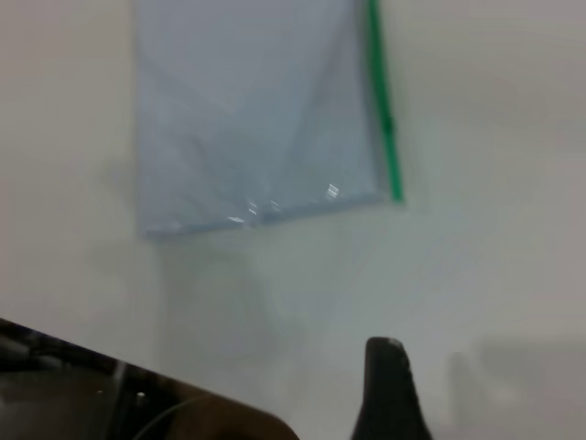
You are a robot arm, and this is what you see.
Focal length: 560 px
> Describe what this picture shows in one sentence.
A bluish-grey plastic bag with a green strip along one edge lies on a pale surface, with dark gripper parts visible at the bottom.
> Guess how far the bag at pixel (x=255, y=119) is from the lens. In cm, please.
roughly 48.5 cm
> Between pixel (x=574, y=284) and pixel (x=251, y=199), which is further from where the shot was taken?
pixel (x=251, y=199)
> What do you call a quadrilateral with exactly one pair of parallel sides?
A trapezoid (or trapezium)
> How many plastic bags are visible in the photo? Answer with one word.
One
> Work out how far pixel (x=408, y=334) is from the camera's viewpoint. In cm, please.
roughly 41.6 cm
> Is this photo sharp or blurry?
Somewhat blurry
